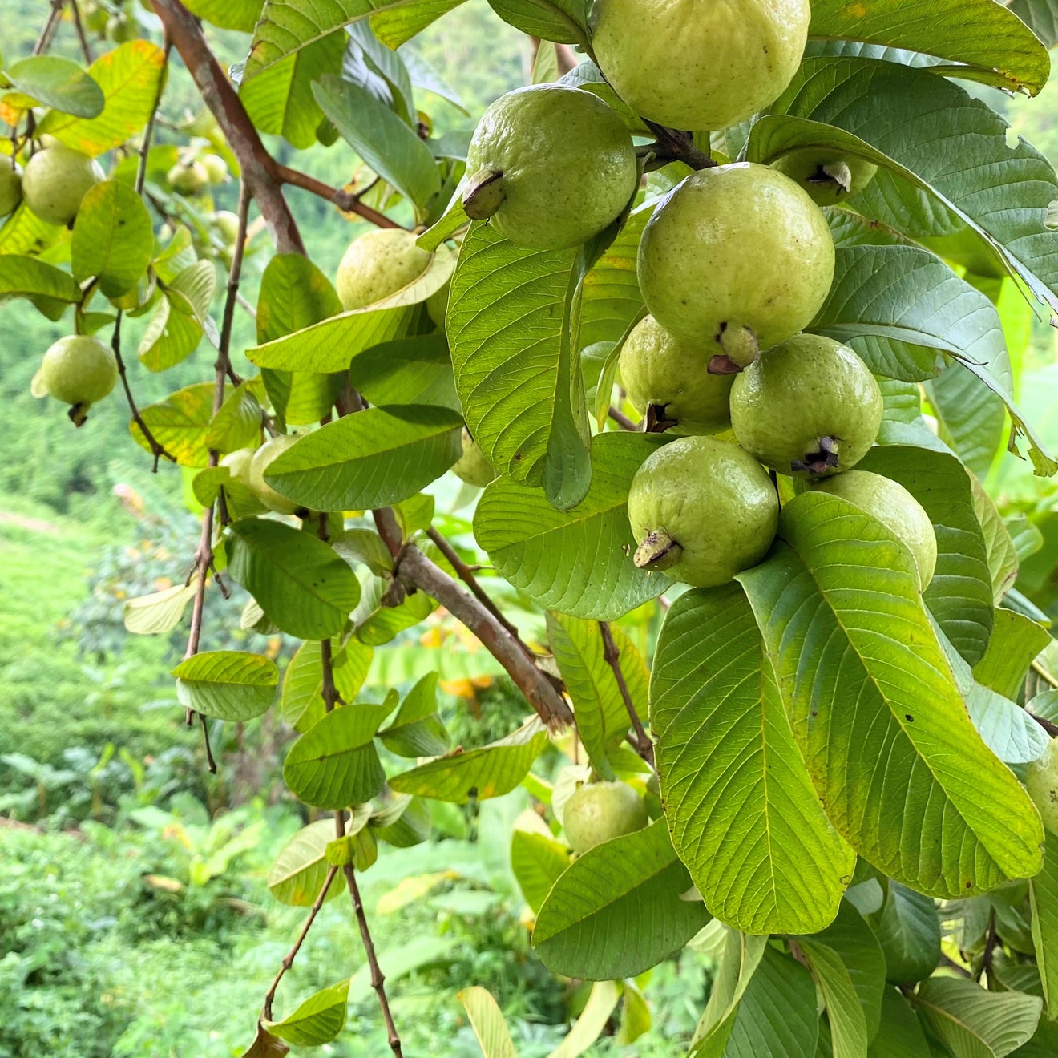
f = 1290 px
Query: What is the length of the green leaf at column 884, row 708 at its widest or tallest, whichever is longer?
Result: Somewhere around 12.0 centimetres.
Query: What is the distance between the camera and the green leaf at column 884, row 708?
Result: Roughly 36.0 centimetres.
